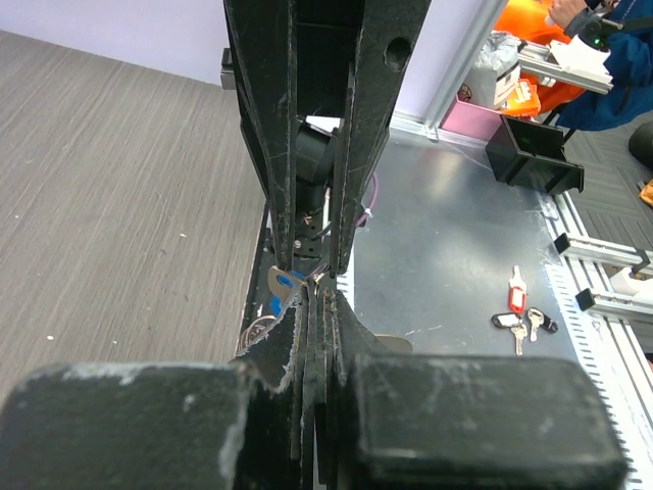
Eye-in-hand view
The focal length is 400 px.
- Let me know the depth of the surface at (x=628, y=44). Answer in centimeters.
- 110.3 centimeters
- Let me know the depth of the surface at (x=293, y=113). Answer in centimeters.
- 13.2 centimeters
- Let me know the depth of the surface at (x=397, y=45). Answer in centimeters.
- 12.3 centimeters
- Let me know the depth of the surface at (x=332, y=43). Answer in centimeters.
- 14.7 centimeters
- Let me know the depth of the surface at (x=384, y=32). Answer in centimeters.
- 12.0 centimeters
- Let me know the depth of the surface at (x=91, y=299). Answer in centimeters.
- 43.7 centimeters
